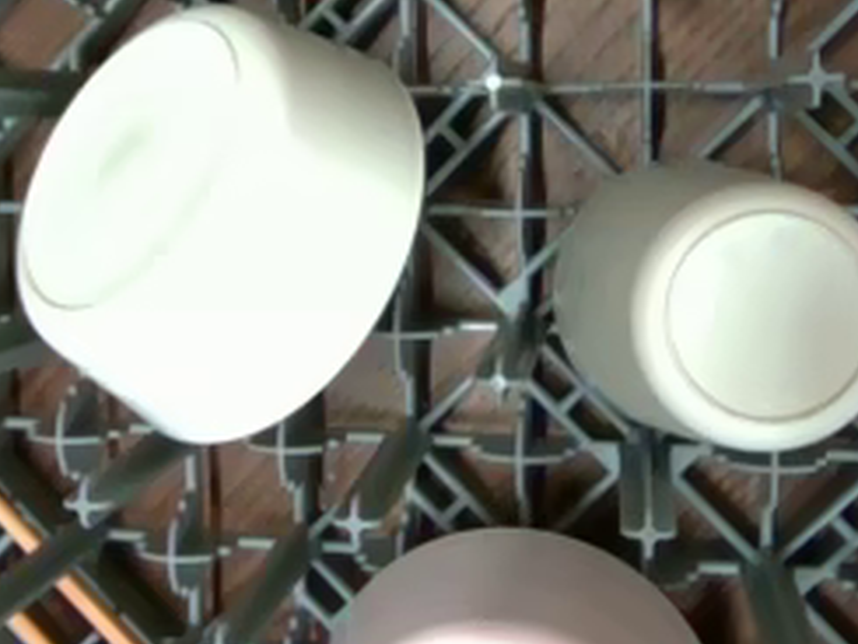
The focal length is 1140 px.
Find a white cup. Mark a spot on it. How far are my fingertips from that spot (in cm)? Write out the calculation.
Where the fingertips would meet: at (421, 626), depth ≈ 9.5 cm
White cup: at (229, 183), depth ≈ 26.2 cm
Forward = object depth - fingertip depth = 26.2 - 9.5 = 16.7 cm
Right of the fingertips ≈ -4.5 cm
Down from the fingertips ≈ -4.1 cm
Straight-line distance = √(forward² + right² + down²) = √(16.7² + (-4.5)² + (-4.1)²) = 17.8 cm
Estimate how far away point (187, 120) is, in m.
0.277
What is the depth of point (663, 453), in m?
0.350
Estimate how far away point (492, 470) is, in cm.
37.2
